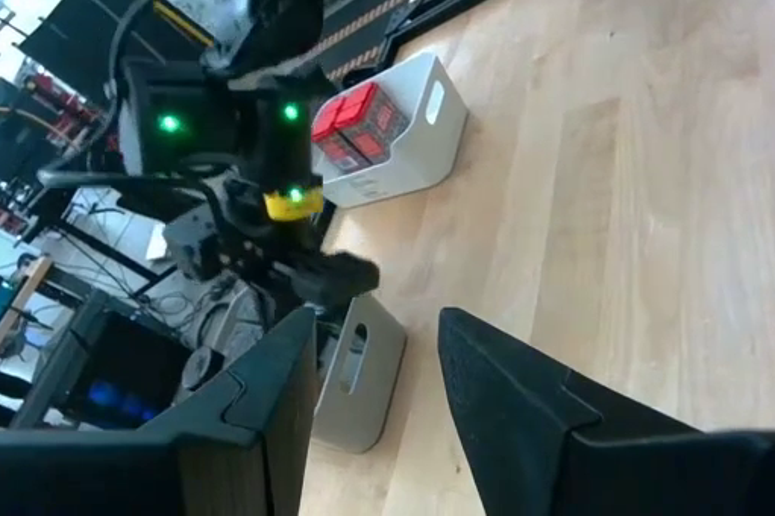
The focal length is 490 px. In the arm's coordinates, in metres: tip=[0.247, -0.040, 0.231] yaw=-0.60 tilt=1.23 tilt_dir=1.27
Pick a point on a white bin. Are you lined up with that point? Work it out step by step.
White bin: at (436, 137)
Spot straight below the gripper: below the picture
Offset right in the picture: about -0.048 m
Offset up in the picture: about 0.382 m
Picture right, in the arm's axes = (cos(yaw), sin(yaw)) = (cos(-0.60), sin(-0.60)) = (0.825, -0.565)
Picture up, in the arm's axes = (-sin(yaw), cos(yaw)) = (0.565, 0.825)
Move = offset right * picture right + offset up * picture up = -0.048 * (0.825, -0.565) + 0.382 * (0.565, 0.825) = (0.176, 0.342) m
New position = tip + move = (0.247, -0.040) + (0.176, 0.342) = (0.423, 0.302) m
Length of the move = sqrt(0.176^2 + 0.342^2) = 0.385 m
Lined up (within 0.02 m)? 0.385 >= 0.02, so no
